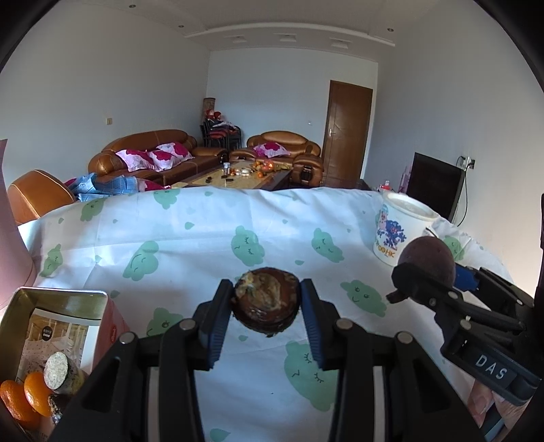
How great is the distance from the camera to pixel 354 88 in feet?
10.222

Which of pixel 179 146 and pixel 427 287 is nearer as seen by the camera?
pixel 427 287

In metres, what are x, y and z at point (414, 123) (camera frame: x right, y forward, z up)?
(1.944, 1.908, 1.428)

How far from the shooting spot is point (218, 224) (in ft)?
0.962

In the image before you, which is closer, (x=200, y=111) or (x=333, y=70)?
(x=333, y=70)

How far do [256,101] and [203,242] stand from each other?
426.6 centimetres

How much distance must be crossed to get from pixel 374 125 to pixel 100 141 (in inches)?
178.55

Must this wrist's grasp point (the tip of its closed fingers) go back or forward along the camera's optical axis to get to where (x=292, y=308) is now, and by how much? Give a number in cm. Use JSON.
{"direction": "back", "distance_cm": 2.7}

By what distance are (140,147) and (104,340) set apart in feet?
9.336

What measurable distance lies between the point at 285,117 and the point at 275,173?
2371 millimetres

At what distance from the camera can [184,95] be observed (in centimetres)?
305.6

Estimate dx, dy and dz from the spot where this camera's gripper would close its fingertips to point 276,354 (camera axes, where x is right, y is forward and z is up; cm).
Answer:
(0.9, 2.5, -6.9)

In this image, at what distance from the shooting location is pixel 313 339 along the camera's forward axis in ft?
0.260

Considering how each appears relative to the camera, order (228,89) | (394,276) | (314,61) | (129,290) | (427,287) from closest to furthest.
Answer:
(427,287), (394,276), (129,290), (314,61), (228,89)

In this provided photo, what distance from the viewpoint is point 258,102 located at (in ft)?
11.836

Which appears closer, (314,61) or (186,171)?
(186,171)

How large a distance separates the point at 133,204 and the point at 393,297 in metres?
0.334

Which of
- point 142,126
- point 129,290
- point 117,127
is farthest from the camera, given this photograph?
point 142,126

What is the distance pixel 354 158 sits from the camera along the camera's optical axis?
12.402 ft

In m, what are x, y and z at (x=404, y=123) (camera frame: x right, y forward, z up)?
(1.987, 2.196, 1.565)

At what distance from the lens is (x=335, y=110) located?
3.419m

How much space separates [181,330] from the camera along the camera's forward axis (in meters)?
0.072

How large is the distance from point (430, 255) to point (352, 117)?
4333 millimetres

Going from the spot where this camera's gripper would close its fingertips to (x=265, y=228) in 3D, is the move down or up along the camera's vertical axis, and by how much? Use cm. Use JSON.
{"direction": "up", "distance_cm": 4.1}

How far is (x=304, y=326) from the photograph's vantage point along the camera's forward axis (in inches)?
7.21

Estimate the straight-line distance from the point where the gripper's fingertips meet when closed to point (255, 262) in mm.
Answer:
137

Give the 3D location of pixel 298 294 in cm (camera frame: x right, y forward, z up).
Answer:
(1.7, 10.8, -3.3)
